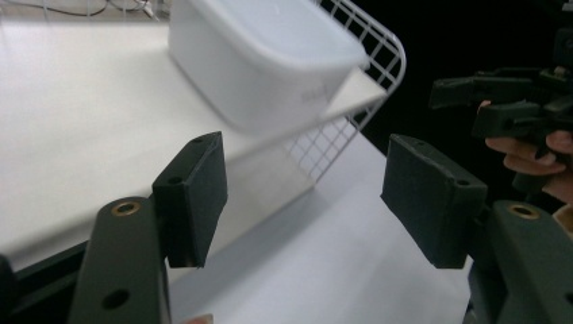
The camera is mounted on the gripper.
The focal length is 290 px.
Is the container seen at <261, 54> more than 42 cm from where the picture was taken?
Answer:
no
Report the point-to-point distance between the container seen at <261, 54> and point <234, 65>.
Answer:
3.2 cm
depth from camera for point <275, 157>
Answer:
47.4 cm
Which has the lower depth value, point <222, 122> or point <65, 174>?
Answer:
point <65, 174>
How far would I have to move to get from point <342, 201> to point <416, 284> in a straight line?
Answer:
16.6 cm
